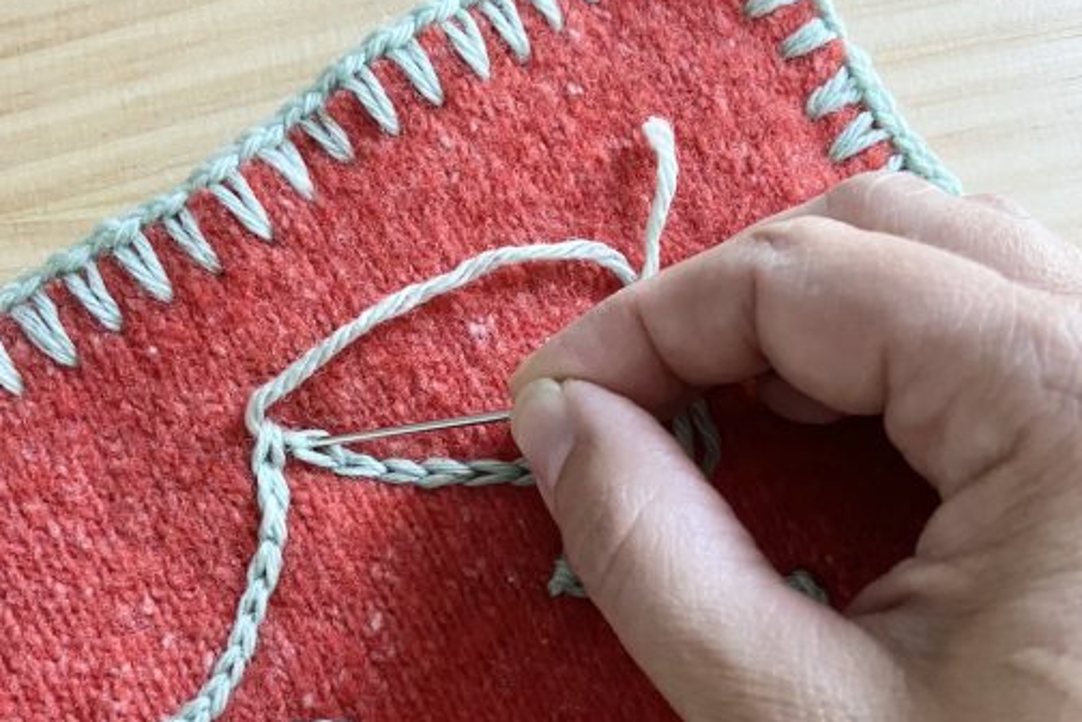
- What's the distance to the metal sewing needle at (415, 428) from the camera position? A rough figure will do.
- I'd estimate 31 cm.
